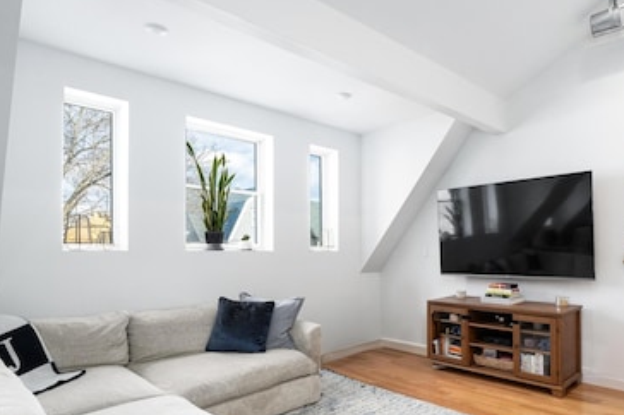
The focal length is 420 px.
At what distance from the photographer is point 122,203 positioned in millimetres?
3754

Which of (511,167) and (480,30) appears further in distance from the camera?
(511,167)

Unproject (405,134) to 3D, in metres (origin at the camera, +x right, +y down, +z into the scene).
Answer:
(1.09, -0.80, 4.70)

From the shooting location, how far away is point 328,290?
15.8 feet

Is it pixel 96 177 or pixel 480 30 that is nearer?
pixel 480 30

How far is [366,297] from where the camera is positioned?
16.9 ft

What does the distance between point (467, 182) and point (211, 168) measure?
2.53m

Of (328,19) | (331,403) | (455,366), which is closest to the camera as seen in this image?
(328,19)

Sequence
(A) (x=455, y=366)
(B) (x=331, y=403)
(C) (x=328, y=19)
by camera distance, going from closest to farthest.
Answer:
1. (C) (x=328, y=19)
2. (B) (x=331, y=403)
3. (A) (x=455, y=366)

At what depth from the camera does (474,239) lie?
4.05 meters

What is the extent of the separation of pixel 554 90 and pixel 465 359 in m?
2.66

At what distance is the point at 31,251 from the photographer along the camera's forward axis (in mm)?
3310

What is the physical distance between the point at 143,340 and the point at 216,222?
3.89ft

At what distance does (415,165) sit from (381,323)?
2079 millimetres

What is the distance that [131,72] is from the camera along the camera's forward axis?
3797 millimetres

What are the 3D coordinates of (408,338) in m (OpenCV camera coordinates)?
(1.20, 1.59, 4.83)

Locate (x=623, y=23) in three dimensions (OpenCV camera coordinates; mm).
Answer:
(2338, -1389, 2882)

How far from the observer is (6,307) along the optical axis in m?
3.21

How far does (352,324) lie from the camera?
4.96 metres

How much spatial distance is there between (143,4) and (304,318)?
3.04 m

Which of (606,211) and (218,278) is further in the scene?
(218,278)

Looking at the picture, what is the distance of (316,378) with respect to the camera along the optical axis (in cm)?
329

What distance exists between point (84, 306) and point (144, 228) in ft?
2.29
